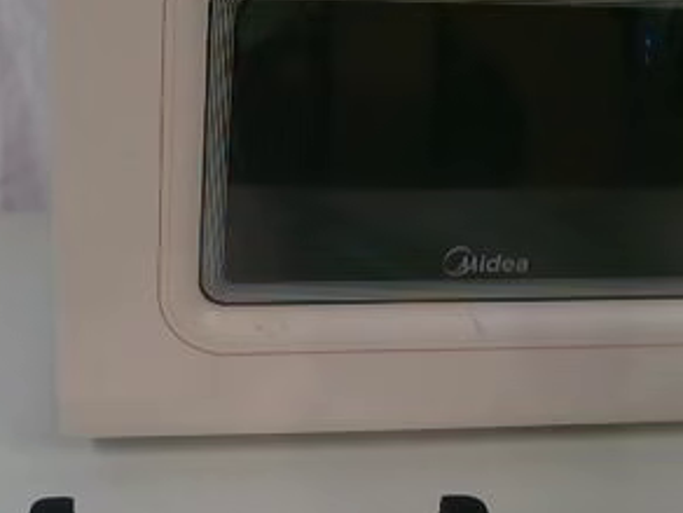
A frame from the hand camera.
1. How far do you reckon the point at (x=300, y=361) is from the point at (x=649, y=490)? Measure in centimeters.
15.5 cm
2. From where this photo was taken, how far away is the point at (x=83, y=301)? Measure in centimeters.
32.8 cm
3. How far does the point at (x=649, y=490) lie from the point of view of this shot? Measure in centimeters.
40.3 cm
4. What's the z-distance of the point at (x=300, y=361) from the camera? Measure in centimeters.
36.6 cm
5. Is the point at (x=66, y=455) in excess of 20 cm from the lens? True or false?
true
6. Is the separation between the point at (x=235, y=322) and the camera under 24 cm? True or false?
false
